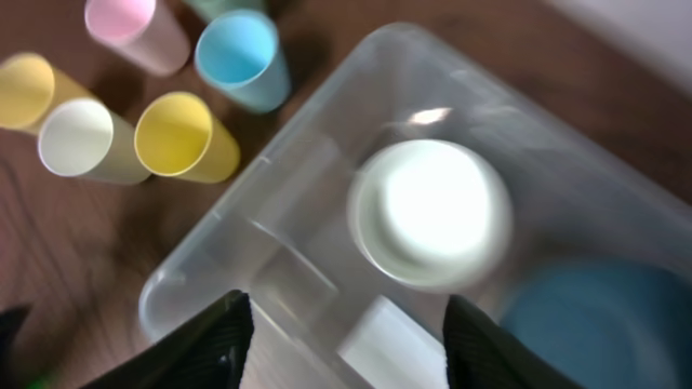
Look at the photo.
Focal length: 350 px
If someone accidentally deleted half the image and the white cup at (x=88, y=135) survived, which half went, left or right? -> right
Would cropping away the right half of the photo leave the white cup in it? -> yes
